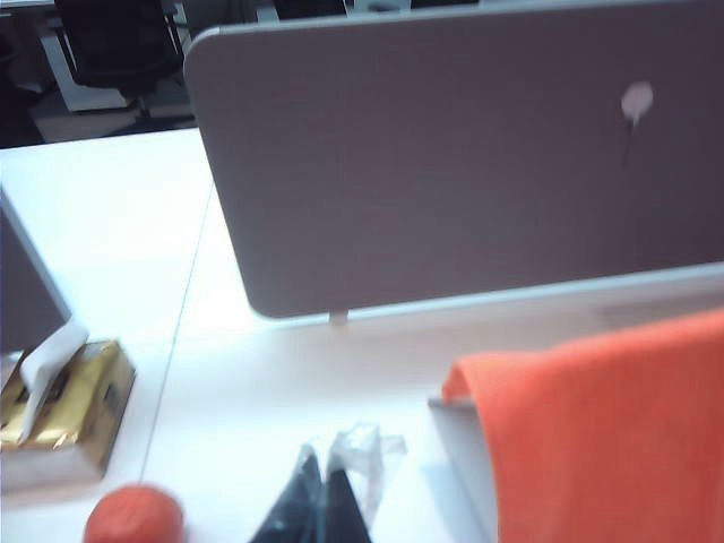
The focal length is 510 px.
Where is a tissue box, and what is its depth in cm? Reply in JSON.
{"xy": [69, 446], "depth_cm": 44.9}
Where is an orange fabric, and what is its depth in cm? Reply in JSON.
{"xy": [604, 424], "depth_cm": 28.7}
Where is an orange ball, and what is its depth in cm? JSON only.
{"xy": [137, 514], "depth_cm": 38.1}
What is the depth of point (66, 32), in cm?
240.2
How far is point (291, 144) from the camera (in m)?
0.473
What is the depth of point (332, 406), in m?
0.534
